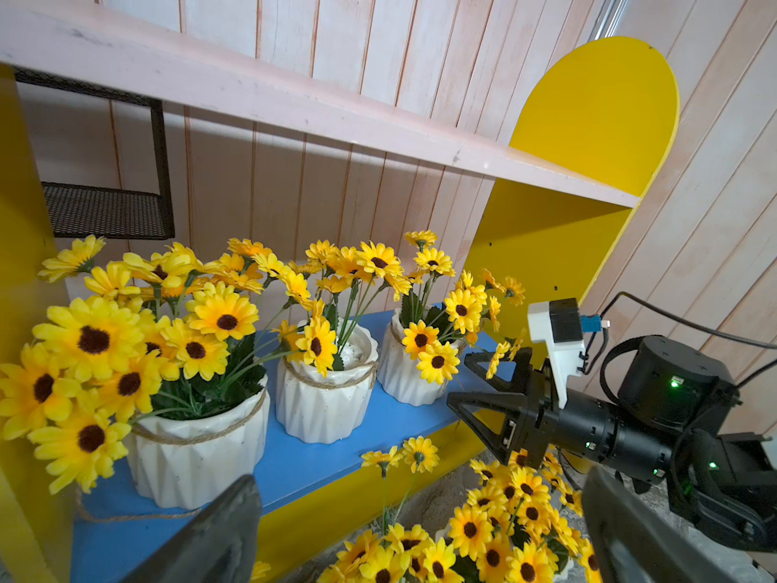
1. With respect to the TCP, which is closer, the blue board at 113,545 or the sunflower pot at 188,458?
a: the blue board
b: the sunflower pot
b
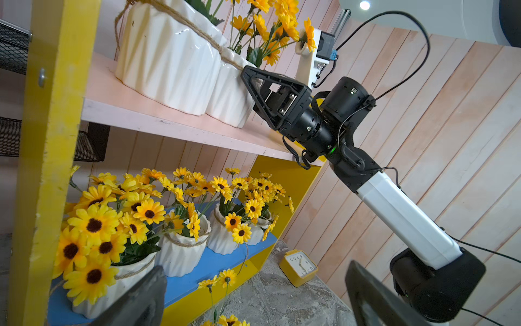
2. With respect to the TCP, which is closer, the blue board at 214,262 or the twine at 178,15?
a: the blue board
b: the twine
b
